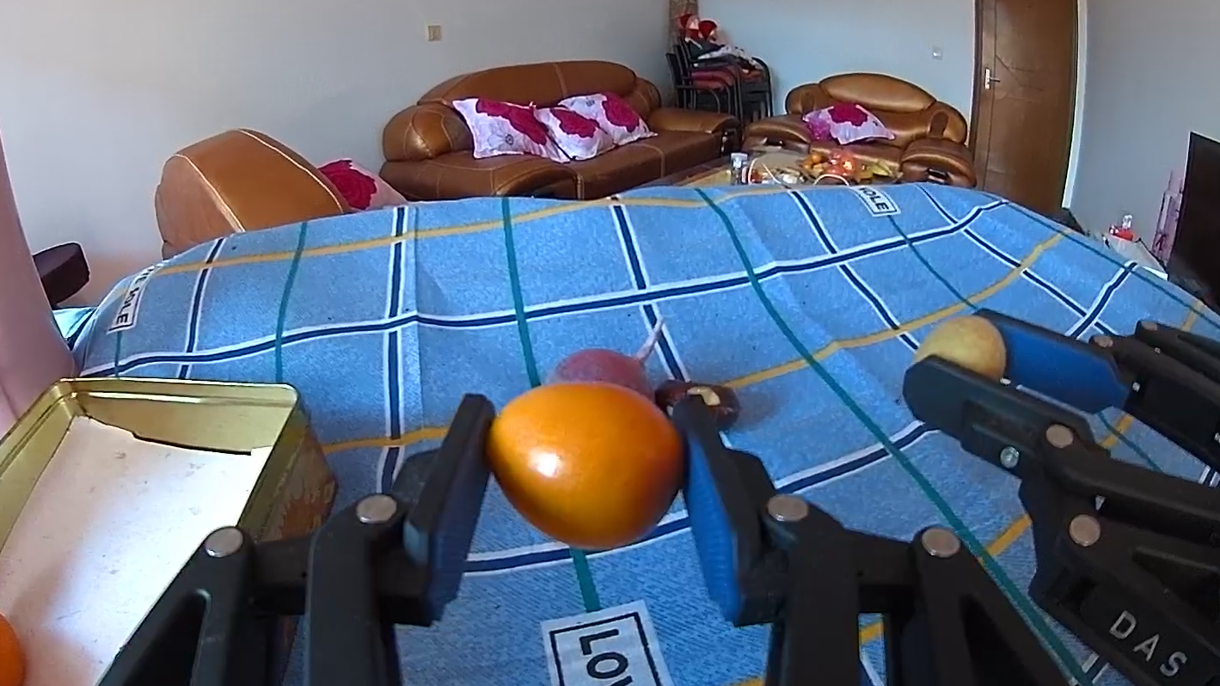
(1) How far do you reckon the orange fruit at 585,475 is from the gold tin at 167,406? Use millimetres. Number only.
Solution: 249
(2) Set the gripper width for the orange fruit at 585,475: how wide is it? Use millimetres. Number only.
Solution: 38
(3) Who's closer to the camera, the orange fruit at 585,475 or the gold tin at 167,406?
Solution: orange fruit
